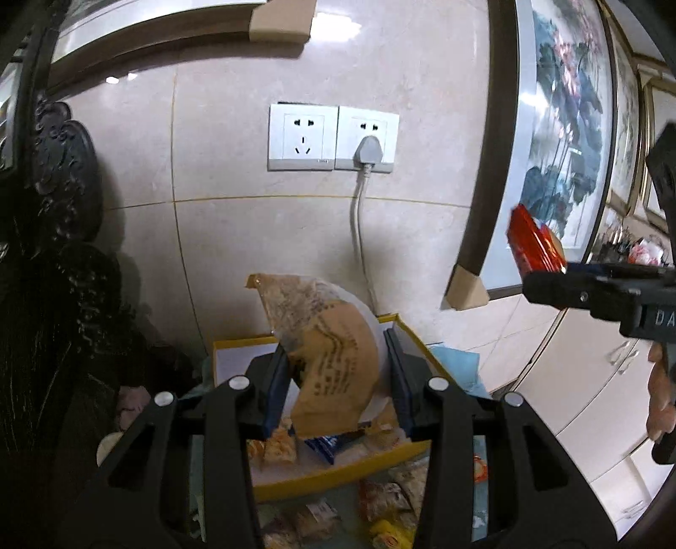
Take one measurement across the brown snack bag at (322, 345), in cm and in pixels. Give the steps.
Real span ≈ 3.4 cm
Opposite edges: (288, 357), (371, 330)
Apparent span = √((371 - 288)² + (357 - 330)²) = 87 px
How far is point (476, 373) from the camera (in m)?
0.467
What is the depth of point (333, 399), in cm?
8.2
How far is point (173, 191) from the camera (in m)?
0.280
